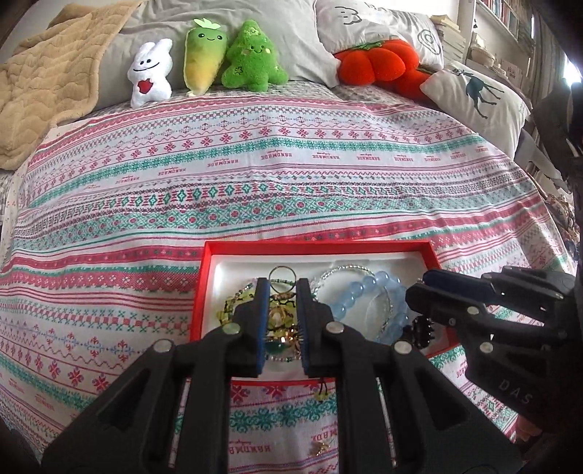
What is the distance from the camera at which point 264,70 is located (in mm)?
432

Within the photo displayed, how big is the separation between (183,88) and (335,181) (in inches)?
17.87

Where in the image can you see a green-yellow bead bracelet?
(233, 306)

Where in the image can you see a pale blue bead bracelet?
(368, 292)

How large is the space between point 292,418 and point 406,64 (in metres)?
0.872

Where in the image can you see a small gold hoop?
[282, 274]

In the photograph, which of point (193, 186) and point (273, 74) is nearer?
point (193, 186)

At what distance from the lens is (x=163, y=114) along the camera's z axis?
0.991 ft

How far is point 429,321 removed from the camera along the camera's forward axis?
120mm

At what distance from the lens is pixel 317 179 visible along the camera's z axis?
27.1 centimetres

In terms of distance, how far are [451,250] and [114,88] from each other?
795 mm

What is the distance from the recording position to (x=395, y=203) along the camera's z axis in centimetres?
25.5

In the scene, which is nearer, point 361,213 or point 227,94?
point 361,213

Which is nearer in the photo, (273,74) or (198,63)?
(198,63)

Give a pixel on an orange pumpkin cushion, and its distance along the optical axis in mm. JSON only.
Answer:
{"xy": [375, 62], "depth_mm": 515}

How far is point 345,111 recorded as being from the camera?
0.352 m

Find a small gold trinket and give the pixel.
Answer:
[321,447]

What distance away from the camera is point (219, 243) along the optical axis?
14.9cm

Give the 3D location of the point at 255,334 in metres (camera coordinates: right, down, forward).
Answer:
(-0.010, 0.038, 0.074)

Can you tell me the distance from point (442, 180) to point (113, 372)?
48.9 cm

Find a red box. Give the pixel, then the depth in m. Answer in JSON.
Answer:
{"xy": [317, 247], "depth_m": 0.158}

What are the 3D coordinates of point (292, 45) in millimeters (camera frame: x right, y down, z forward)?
(30, -516, 469)

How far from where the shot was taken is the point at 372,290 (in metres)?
0.151
